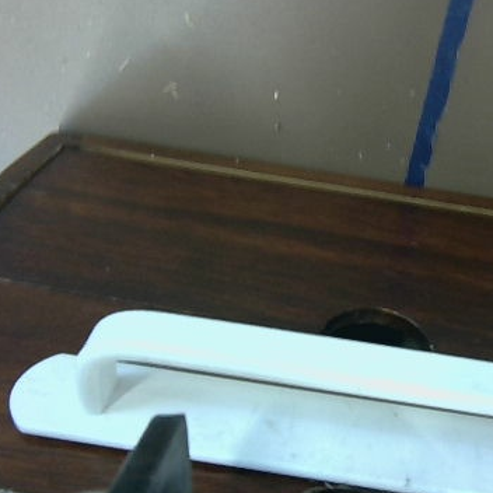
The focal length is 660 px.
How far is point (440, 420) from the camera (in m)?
0.193
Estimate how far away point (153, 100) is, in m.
0.314
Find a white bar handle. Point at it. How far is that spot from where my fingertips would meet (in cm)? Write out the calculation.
Where the fingertips would meet: at (384, 418), depth ≈ 15.9 cm
White bar handle: at (369, 376), depth ≈ 17.2 cm
Forward = object depth - fingertip depth = 17.2 - 15.9 = 1.3 cm
Right of the fingertips ≈ -0.3 cm
Down from the fingertips ≈ -0.8 cm
Total distance = sqrt(forward^2 + right^2 + down^2) = sqrt(1.3^2 + (-0.3)^2 + (-0.8)^2) = 1.6 cm
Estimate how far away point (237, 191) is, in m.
0.305
